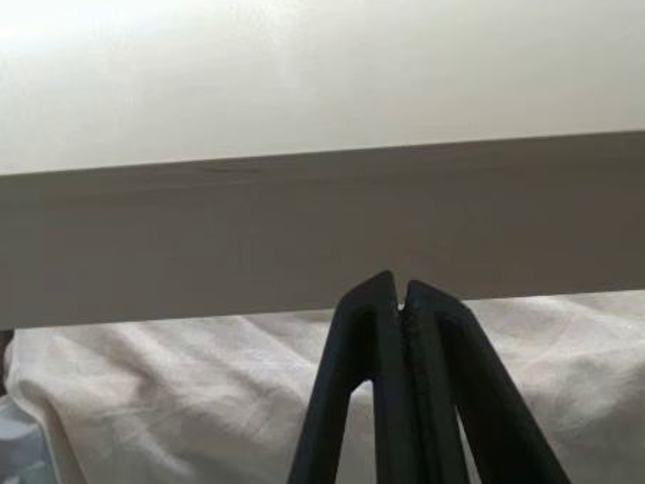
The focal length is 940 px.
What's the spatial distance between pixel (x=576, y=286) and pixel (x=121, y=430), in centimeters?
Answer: 41.5
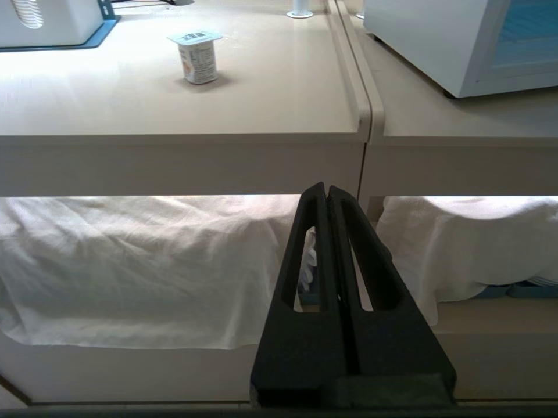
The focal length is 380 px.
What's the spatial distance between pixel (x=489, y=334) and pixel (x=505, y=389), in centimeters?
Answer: 33.6
